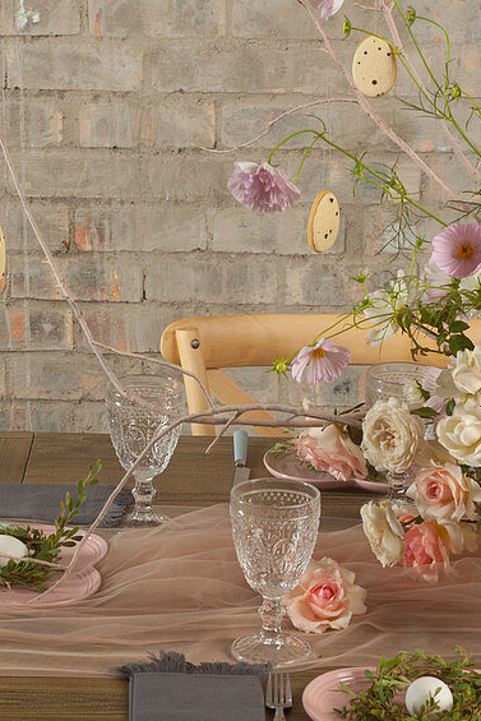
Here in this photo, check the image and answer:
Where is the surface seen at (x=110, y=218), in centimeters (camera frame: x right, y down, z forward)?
(-27, -29, 273)

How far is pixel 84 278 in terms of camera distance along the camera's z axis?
9.02 feet

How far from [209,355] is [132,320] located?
0.45 metres

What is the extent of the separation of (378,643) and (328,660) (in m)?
0.06

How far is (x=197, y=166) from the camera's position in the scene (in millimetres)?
2715

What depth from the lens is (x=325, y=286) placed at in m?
2.77

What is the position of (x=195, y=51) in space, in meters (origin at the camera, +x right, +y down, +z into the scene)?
(-0.09, -0.61, 2.66)

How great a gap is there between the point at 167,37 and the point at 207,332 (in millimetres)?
665

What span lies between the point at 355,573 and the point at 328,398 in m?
1.40

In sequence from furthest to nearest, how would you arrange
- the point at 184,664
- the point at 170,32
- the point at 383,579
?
the point at 170,32 → the point at 383,579 → the point at 184,664

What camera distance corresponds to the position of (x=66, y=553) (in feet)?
4.88

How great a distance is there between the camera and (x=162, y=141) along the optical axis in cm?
270

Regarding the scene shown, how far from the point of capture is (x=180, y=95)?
268cm

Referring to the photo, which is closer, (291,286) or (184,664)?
(184,664)

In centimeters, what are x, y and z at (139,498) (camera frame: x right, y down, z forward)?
(-13, 17, 166)

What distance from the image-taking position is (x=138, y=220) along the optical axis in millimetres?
2734

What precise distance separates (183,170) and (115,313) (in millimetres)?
325

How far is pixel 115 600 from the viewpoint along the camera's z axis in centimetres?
138

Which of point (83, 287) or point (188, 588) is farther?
point (83, 287)

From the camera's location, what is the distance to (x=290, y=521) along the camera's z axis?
1221 millimetres

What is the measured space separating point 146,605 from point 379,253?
4.67 feet

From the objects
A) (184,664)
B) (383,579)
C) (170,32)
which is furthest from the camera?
(170,32)
